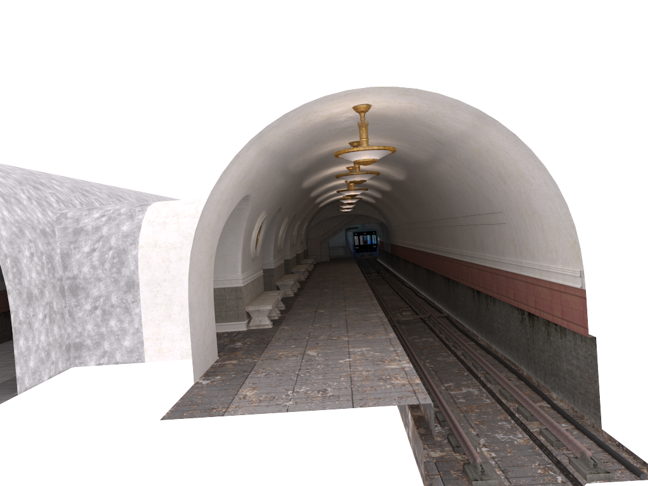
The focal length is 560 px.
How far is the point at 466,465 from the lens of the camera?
687 centimetres

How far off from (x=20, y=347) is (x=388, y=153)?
20.7 ft

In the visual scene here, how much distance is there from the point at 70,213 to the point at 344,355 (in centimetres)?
572

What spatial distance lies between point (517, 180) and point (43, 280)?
25.8ft

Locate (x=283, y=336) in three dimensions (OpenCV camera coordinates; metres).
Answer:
(-0.82, 1.88, 11.21)

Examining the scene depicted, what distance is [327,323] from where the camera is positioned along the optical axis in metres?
12.5

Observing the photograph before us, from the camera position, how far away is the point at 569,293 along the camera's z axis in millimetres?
8432

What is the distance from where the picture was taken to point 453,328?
16327mm

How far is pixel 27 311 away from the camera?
8.50m

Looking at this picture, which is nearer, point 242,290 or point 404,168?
point 242,290

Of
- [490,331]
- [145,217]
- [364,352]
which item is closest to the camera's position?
[364,352]

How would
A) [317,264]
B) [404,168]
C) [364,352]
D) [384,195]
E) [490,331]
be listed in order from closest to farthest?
[364,352], [490,331], [404,168], [384,195], [317,264]

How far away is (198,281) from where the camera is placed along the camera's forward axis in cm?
857

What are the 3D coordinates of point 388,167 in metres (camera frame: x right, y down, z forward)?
(1.93, -2.25, 16.68)

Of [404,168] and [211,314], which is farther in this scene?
[404,168]

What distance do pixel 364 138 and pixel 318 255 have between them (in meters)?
29.7

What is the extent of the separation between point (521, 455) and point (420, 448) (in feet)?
5.85

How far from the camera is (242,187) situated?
9.86 metres

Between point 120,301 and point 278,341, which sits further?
point 278,341

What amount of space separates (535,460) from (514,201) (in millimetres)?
4451

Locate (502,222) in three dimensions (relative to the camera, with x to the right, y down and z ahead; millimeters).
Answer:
(3555, -410, 11200)

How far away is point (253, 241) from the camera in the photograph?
1339 cm

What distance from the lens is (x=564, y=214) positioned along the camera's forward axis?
8040mm
